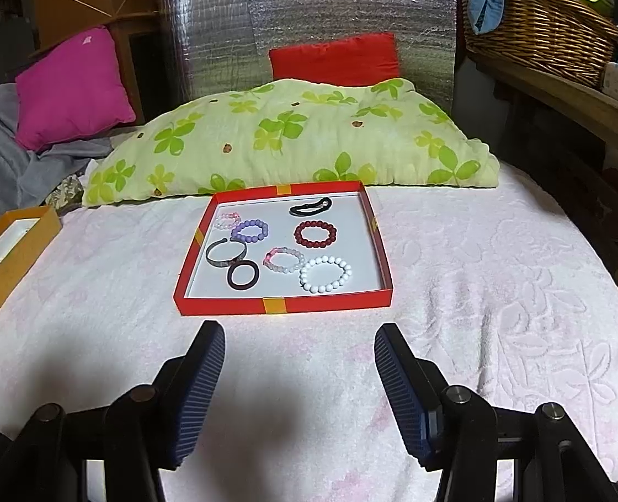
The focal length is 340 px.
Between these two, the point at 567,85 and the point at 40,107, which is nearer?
the point at 567,85

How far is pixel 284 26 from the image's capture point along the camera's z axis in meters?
0.94

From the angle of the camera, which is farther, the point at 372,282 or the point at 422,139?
the point at 422,139

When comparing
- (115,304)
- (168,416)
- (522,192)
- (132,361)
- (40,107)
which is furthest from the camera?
(40,107)

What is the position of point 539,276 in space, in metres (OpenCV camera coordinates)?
(0.342, 0.041, 0.417)

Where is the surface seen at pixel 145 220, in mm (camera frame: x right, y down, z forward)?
(-311, -57, 593)

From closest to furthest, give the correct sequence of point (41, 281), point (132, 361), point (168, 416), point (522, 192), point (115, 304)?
1. point (168, 416)
2. point (132, 361)
3. point (115, 304)
4. point (41, 281)
5. point (522, 192)

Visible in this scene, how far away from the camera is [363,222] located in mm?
529

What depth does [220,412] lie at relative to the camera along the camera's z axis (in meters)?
0.31

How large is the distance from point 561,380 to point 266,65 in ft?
3.82

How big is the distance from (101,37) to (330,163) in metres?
0.83

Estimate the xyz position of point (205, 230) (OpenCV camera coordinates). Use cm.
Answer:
(-16.7, -3.3, 53.1)

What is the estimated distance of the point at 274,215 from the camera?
0.56 meters

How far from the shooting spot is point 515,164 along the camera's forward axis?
1.05 m

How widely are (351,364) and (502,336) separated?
0.18 m

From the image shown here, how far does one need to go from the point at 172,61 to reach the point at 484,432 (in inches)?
52.07

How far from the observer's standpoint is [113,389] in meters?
0.32

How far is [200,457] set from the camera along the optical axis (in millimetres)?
269

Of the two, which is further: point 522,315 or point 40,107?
point 40,107

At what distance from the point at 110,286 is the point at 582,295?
70.8 centimetres

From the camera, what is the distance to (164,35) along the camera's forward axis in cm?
96.0

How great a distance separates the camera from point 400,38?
0.91 meters

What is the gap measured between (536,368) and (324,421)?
24.5 centimetres
